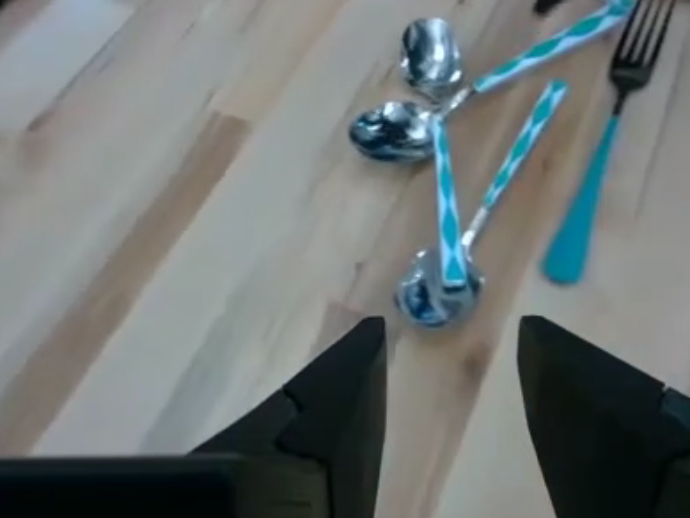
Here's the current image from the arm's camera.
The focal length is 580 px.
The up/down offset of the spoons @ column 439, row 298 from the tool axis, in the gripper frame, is 2.4 inches down.
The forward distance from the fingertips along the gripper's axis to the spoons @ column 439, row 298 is 5.7 inches.
